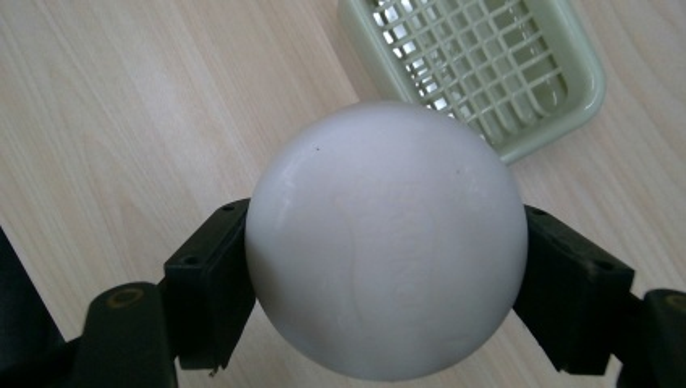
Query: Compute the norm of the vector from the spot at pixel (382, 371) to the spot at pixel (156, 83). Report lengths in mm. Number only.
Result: 190
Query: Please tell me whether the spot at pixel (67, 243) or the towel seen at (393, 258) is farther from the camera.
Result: Towel not found
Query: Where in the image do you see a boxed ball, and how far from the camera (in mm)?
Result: Not in view
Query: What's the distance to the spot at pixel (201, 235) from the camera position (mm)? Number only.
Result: 77
